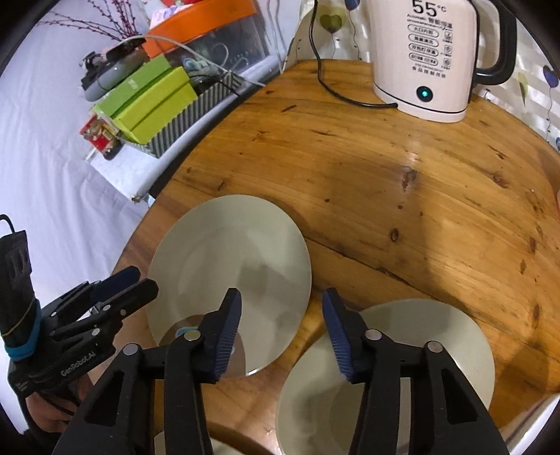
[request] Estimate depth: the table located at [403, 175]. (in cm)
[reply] about 16.6 cm
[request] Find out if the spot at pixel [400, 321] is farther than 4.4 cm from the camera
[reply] yes
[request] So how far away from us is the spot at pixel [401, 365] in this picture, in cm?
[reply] about 6.2 cm
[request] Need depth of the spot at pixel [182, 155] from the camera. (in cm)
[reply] about 33.7 cm
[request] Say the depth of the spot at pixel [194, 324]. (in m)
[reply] about 0.151 m
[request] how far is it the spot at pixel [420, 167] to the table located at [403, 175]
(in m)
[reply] about 0.024 m
